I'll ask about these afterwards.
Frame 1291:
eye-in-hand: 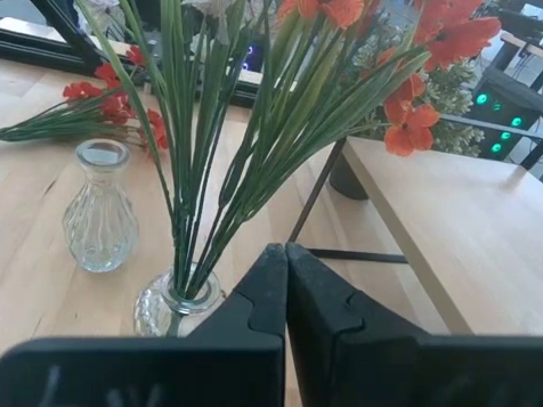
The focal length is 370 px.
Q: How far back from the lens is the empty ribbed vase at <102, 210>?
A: Relative to the camera, the empty ribbed vase at <102, 210> sits at a depth of 297 mm.
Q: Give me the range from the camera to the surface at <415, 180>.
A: The depth of the surface at <415, 180> is 288 mm.
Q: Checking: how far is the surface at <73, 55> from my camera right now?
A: Relative to the camera, the surface at <73, 55> sits at a depth of 569 mm.
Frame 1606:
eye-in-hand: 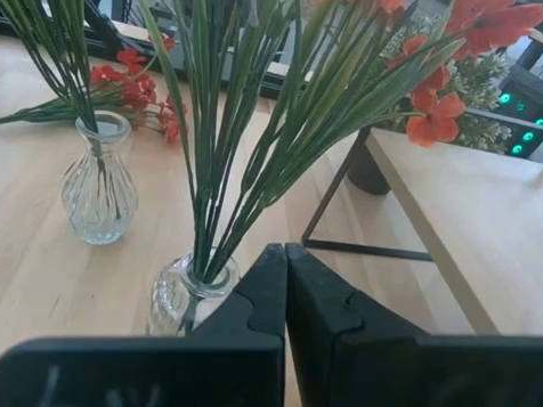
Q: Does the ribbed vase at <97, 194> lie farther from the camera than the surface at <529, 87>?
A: no
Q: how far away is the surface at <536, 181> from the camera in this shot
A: In camera coordinates, the surface at <536, 181> has a depth of 327 mm.
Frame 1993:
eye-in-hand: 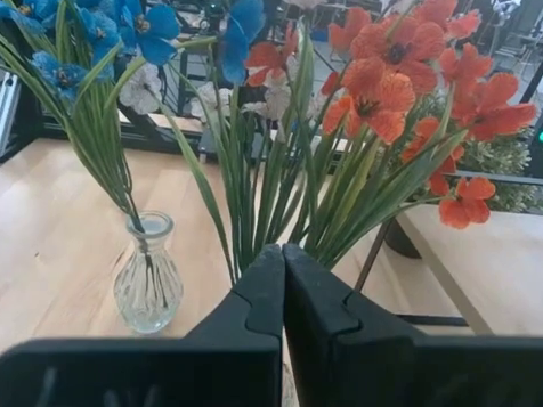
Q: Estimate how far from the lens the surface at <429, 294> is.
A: The distance from the camera to the surface at <429, 294> is 451 mm.
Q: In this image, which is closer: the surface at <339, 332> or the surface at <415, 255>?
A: Of the surface at <339, 332> and the surface at <415, 255>, the one in front from the camera's view is the surface at <339, 332>.
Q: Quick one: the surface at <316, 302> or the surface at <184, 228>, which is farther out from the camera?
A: Between the surface at <316, 302> and the surface at <184, 228>, the one that lies farther from the camera is the surface at <184, 228>.
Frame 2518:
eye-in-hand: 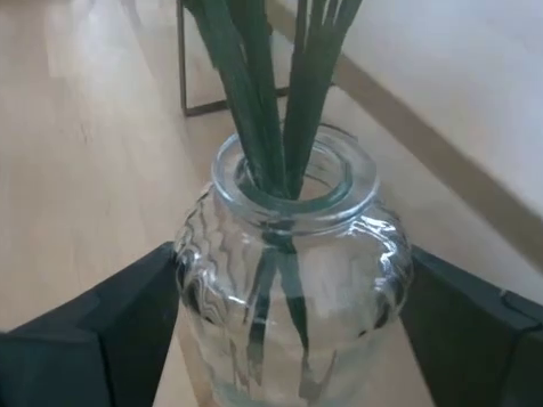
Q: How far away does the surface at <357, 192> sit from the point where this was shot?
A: Measured from the camera, the surface at <357, 192> is 91 mm away.
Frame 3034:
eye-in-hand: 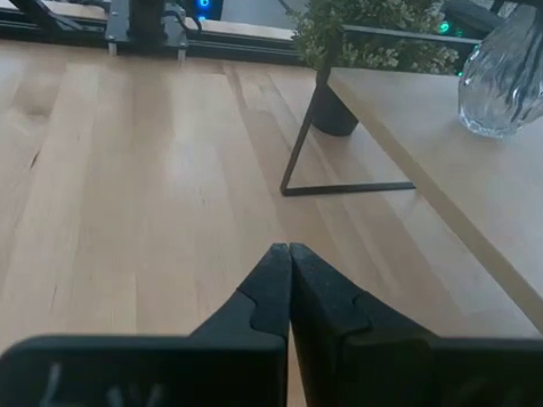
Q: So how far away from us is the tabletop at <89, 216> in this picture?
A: The estimated depth of the tabletop at <89, 216> from the camera is 325 mm.
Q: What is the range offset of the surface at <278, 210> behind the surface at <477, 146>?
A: The difference in camera distance, the surface at <278, 210> minus the surface at <477, 146>, is 123 mm.
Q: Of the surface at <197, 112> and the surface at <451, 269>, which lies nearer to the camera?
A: In the comparison between the surface at <197, 112> and the surface at <451, 269>, the closer to the camera is the surface at <451, 269>.
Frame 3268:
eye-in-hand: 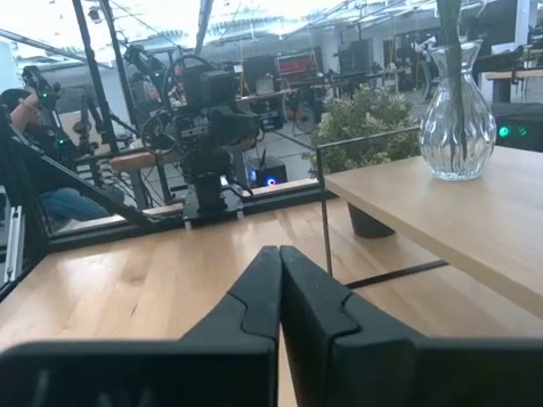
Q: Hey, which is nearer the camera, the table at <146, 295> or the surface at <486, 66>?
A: From the camera's viewpoint, the closer of the table at <146, 295> and the surface at <486, 66> is the table at <146, 295>.
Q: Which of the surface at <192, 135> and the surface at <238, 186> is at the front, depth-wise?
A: Comparing the surface at <192, 135> and the surface at <238, 186>, the smaller distance from the camera belongs to the surface at <192, 135>.
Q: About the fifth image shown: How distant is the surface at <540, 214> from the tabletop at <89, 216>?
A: The estimated distance from the surface at <540, 214> to the tabletop at <89, 216> is 334 mm.
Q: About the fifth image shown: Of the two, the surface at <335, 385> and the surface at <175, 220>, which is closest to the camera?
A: Depth-wise, of the surface at <335, 385> and the surface at <175, 220>, the nearer is the surface at <335, 385>.
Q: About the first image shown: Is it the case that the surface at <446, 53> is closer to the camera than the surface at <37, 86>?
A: yes
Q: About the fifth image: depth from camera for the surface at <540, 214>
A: The camera depth at the surface at <540, 214> is 220 mm.
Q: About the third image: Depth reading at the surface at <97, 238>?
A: Along the camera's viewing axis, the surface at <97, 238> is 429 mm out.
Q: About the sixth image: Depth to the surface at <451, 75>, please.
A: The range from the camera to the surface at <451, 75> is 310 mm.
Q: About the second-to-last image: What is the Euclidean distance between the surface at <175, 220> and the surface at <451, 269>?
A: Going straight from the surface at <175, 220> to the surface at <451, 269> covers 281 mm.
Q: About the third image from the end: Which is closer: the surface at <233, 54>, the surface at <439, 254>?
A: In the depth comparison of the surface at <233, 54> and the surface at <439, 254>, the closer one is the surface at <233, 54>.
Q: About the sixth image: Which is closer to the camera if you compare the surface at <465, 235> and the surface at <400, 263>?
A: Of the surface at <400, 263> and the surface at <465, 235>, the one nearer the lens is the surface at <465, 235>.
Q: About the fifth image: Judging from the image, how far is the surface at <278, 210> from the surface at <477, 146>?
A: The direct distance between the surface at <278, 210> and the surface at <477, 146> works out to 190 mm.
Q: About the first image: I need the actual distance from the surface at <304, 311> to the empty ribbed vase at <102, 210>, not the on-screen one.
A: The Euclidean distance from the surface at <304, 311> to the empty ribbed vase at <102, 210> measures 263 mm.
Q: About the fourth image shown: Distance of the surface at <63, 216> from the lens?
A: In camera coordinates, the surface at <63, 216> has a depth of 244 mm.
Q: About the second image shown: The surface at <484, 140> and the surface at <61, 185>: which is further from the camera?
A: Out of the surface at <484, 140> and the surface at <61, 185>, the one further from the camera is the surface at <484, 140>.
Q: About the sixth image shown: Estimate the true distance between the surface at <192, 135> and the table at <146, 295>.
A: The actual distance between the surface at <192, 135> and the table at <146, 295> is close to 248 mm.
